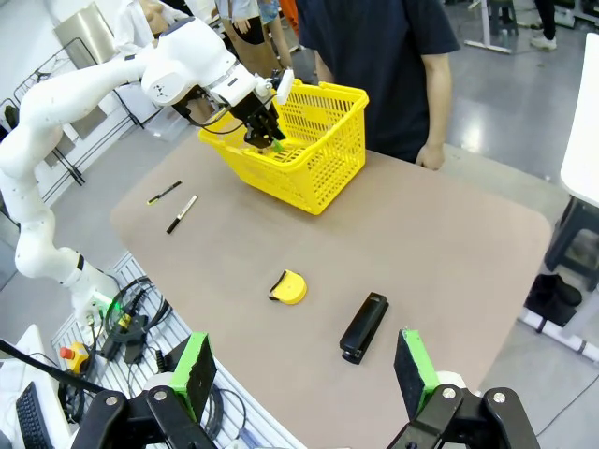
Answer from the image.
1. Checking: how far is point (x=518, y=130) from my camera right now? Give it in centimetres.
190.0 cm.
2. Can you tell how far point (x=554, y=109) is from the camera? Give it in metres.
1.894 m.
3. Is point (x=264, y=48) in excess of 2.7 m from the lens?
No.
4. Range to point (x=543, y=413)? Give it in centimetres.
94.0 cm.
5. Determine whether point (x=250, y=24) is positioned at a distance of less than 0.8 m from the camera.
No.
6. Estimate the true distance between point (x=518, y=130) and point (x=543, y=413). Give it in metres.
1.779 m.
